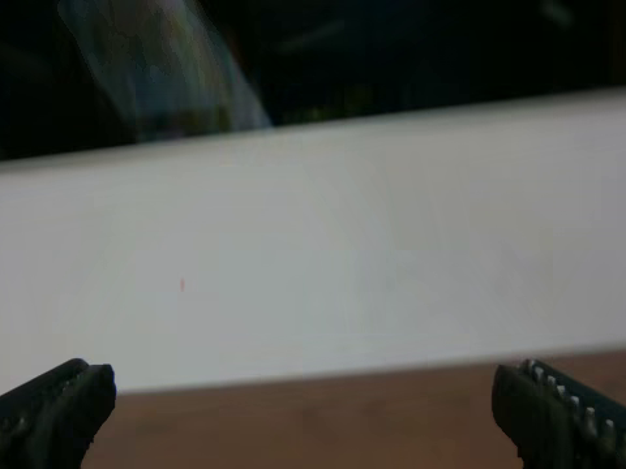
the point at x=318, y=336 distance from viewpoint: 65.3 centimeters.
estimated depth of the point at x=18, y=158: 61.3 centimeters.
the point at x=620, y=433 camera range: 6.5 centimeters.
